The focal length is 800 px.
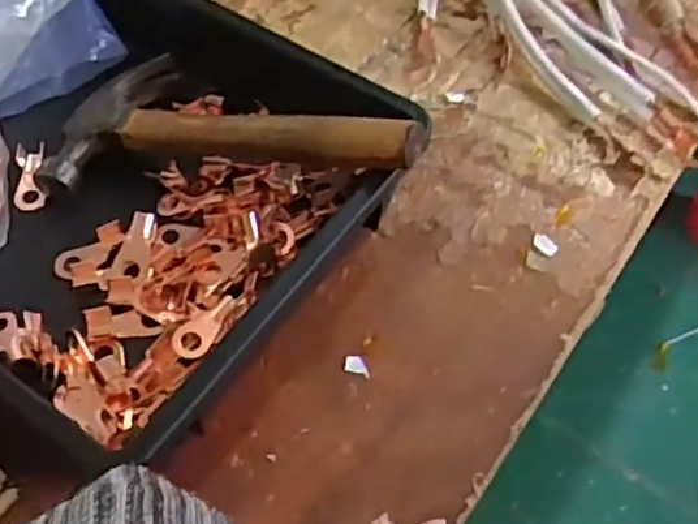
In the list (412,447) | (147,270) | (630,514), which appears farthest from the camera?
(630,514)

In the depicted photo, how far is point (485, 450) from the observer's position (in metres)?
0.40

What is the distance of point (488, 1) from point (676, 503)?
779mm

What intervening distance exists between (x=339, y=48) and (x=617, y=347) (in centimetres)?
83.9

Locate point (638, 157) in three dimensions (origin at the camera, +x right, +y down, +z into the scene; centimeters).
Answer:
(17.9, -6.5, 50.6)

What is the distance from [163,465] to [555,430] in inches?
32.04

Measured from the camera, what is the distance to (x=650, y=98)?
20.38 inches

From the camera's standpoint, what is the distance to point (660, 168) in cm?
50.0

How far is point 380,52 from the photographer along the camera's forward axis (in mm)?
549

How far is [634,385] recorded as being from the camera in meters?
1.19

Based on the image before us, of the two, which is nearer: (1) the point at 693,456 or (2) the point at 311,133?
(2) the point at 311,133

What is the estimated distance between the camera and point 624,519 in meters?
1.07

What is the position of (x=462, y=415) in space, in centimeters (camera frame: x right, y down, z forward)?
(5.7, 7.7, 40.6)

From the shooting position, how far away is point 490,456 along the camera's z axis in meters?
0.39

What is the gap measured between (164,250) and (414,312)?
142mm

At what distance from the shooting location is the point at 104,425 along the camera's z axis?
0.38 meters

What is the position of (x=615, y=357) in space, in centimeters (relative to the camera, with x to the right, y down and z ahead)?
(39.8, 14.3, 122.0)

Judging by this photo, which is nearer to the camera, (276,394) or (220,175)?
(276,394)

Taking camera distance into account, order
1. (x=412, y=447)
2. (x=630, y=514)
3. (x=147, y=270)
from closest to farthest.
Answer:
(x=412, y=447), (x=147, y=270), (x=630, y=514)

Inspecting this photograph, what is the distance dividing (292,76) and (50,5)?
151 mm

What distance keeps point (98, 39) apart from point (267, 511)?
0.30m

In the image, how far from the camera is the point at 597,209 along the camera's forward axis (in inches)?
19.16

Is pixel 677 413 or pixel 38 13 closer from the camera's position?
pixel 38 13
